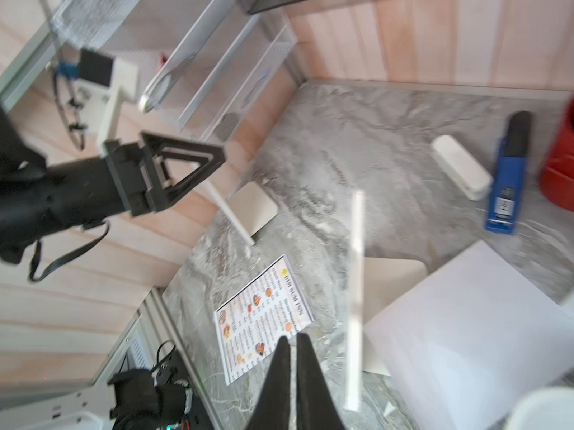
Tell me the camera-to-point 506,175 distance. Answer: roughly 305 mm
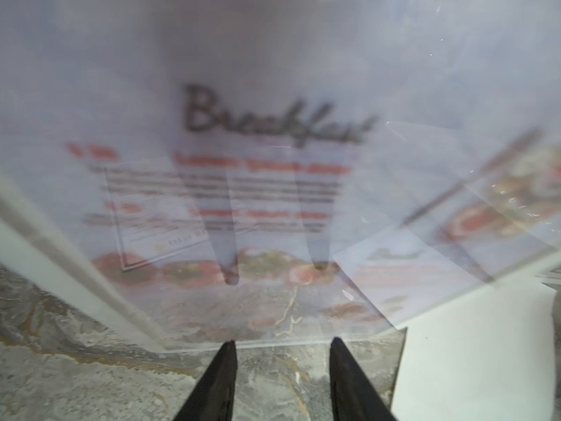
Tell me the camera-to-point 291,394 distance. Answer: roughly 167 mm
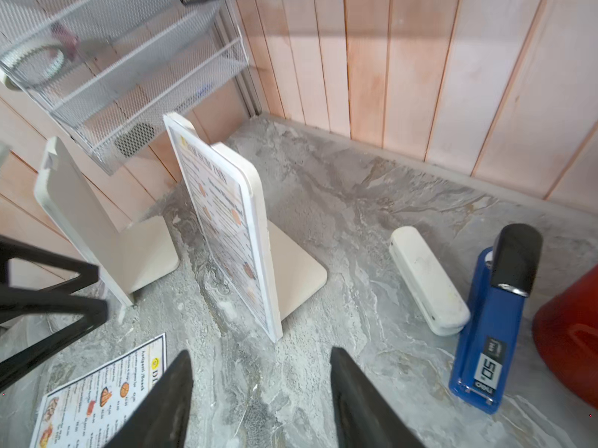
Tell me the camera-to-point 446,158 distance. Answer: roughly 410 mm
